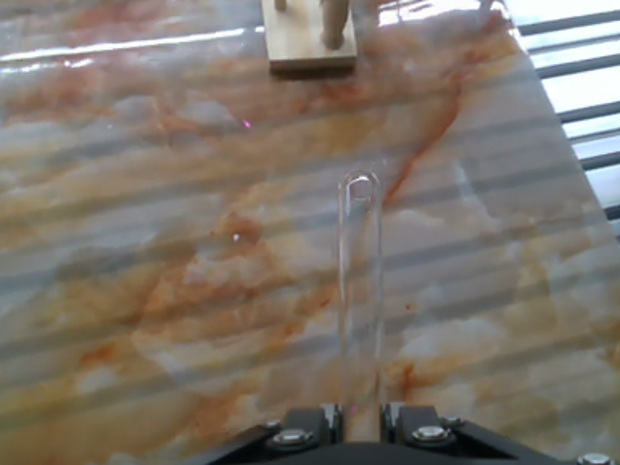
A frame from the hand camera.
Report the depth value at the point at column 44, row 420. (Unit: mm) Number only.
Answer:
425
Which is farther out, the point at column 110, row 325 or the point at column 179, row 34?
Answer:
point at column 179, row 34
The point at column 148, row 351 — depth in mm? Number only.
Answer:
442
